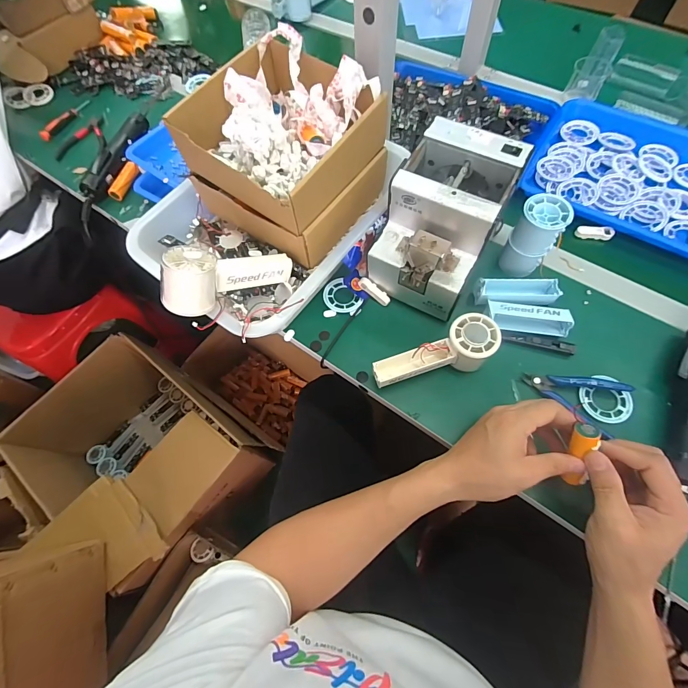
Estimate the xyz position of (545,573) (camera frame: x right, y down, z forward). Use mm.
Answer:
(288, 328, 511)

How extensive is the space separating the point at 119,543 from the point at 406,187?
0.856 m

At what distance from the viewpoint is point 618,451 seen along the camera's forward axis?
13.39 inches

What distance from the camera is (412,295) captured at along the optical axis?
19.51 inches

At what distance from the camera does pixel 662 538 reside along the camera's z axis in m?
0.305

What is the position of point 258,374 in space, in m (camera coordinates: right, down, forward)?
(-0.279, 0.099, 1.176)

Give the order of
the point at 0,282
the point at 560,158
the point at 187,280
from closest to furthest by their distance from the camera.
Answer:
the point at 187,280
the point at 560,158
the point at 0,282

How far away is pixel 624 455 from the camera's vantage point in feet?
1.102

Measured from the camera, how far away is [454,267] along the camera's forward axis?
0.432m

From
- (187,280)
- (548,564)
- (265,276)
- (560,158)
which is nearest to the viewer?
(187,280)

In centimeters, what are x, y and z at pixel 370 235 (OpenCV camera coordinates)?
(3.6, -14.5, 47.6)

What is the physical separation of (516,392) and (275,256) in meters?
0.345

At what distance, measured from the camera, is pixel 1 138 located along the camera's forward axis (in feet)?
2.191

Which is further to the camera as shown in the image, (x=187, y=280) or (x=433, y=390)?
(x=433, y=390)

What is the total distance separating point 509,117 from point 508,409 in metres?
0.543

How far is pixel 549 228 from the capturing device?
427mm

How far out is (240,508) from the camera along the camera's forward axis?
992 mm

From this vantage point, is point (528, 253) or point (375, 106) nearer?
point (375, 106)

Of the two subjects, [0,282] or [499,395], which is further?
[0,282]

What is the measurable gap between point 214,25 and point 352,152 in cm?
117.2

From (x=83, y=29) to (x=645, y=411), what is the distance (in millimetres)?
1257

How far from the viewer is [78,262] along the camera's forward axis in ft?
2.633

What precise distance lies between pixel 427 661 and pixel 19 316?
3.885 ft
